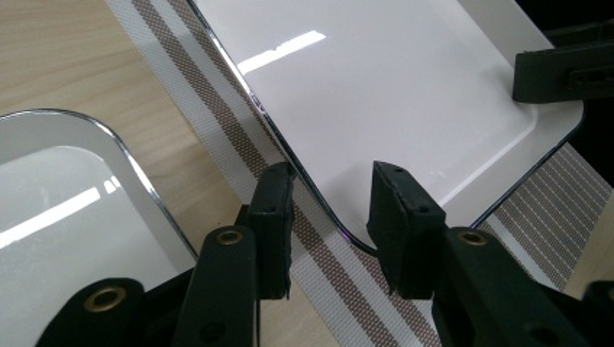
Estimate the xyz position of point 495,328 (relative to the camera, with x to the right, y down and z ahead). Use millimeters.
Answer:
(28, 23, 47)

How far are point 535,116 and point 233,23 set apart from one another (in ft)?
0.52

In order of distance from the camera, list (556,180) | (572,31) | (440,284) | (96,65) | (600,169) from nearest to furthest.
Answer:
(440,284) → (572,31) → (96,65) → (556,180) → (600,169)

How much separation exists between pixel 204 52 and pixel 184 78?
2.7 cm

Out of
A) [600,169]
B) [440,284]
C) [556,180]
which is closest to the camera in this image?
[440,284]

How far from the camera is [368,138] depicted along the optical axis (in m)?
0.12

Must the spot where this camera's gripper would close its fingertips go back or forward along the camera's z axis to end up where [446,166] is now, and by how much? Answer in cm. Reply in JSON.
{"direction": "forward", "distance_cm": 2.1}

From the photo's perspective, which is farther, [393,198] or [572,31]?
[572,31]

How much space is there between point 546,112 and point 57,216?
246mm

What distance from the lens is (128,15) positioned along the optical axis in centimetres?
20.0

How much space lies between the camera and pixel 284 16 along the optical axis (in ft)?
0.45

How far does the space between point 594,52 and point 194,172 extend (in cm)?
19.1

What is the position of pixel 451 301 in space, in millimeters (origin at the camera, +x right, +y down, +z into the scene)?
(30, 27, 65)

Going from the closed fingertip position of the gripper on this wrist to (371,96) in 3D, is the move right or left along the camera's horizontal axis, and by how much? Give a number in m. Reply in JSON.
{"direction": "right", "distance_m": 0.018}

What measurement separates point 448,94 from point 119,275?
0.563ft

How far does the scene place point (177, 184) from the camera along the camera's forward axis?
0.16 meters

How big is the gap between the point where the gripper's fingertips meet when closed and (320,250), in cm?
6.9

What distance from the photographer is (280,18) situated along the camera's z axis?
0.446 ft

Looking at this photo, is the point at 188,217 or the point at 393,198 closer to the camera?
the point at 393,198

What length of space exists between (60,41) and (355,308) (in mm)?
221

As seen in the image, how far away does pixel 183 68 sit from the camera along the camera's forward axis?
0.20 metres

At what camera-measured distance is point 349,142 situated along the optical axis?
0.389ft

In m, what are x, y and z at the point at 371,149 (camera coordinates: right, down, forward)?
(0.025, -0.009, 0.121)

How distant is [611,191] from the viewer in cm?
29.2

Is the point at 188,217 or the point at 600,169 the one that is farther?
the point at 600,169

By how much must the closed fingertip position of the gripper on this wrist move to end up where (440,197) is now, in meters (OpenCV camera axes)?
(0.044, 0.002, 0.013)

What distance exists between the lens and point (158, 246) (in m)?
0.14
